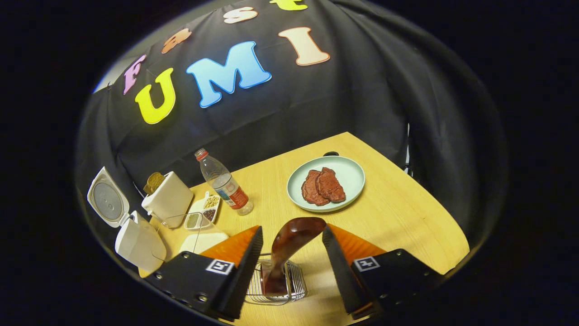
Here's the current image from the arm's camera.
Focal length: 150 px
distance from camera to the surface at (334,76): 53.5 cm.
the surface at (181,114) depth estimate: 53.0 cm.
distance from the surface at (377,213) to the surface at (181,114): 87.5 cm.
